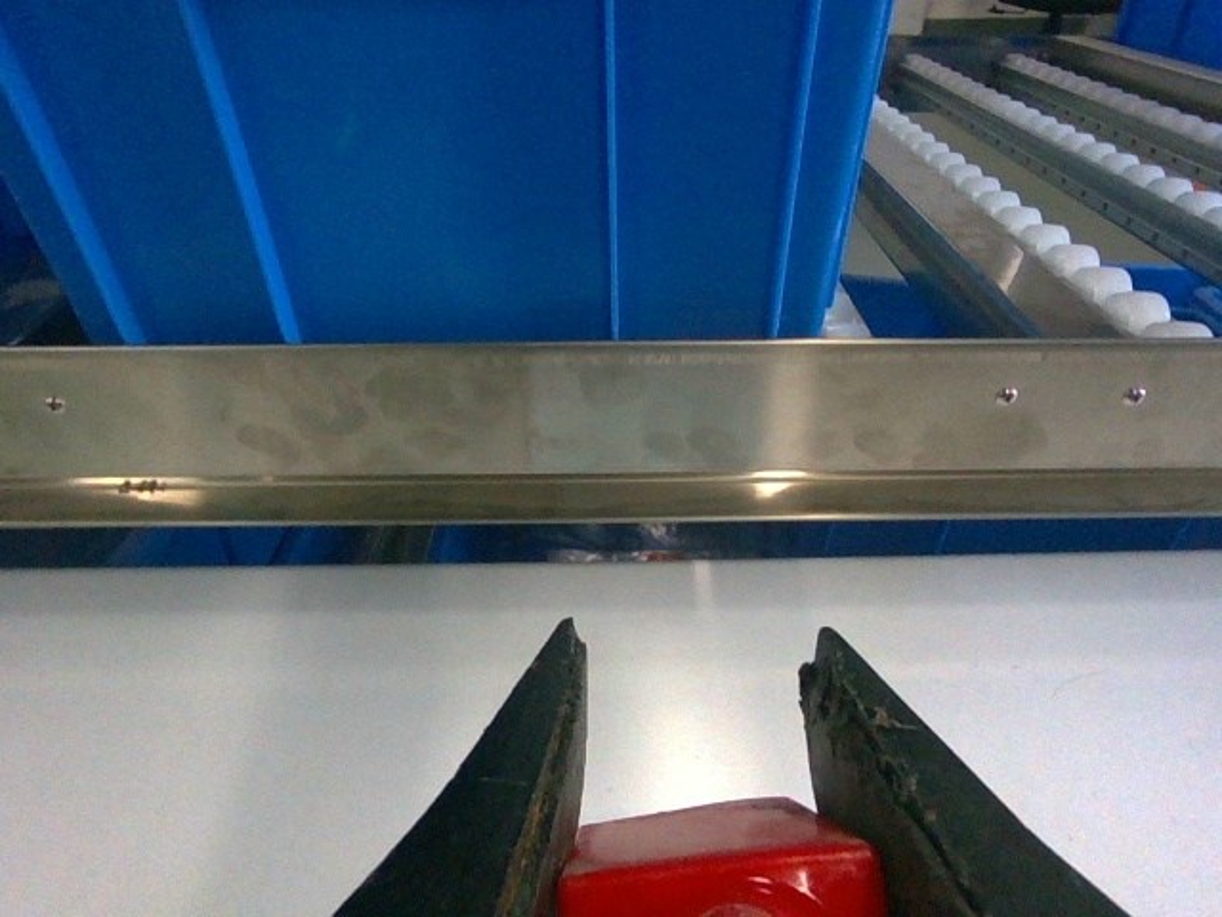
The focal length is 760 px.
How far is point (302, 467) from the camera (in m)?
0.341
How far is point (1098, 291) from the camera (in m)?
0.365
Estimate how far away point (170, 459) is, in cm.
33.8
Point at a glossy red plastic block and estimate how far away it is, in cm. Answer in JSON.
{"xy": [753, 858], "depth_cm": 7.0}
